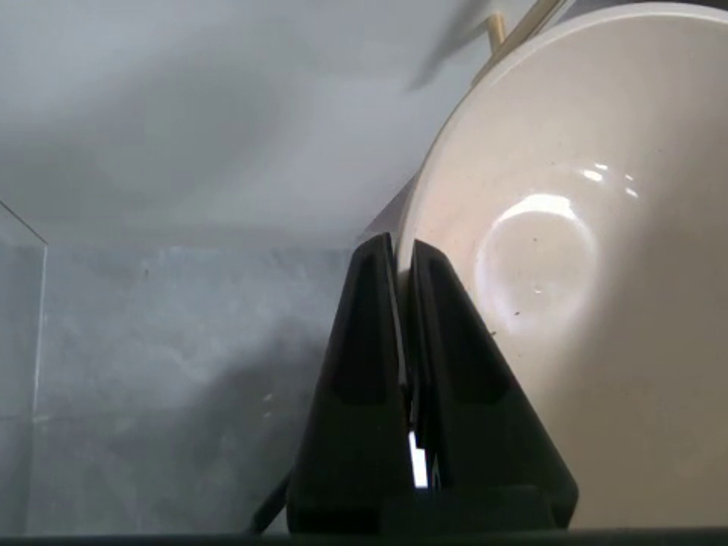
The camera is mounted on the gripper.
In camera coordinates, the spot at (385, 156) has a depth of 44 centimetres.
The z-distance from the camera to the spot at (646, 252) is 17 centimetres.
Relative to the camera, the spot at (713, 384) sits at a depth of 15 centimetres.
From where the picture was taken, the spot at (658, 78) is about 13 centimetres away.
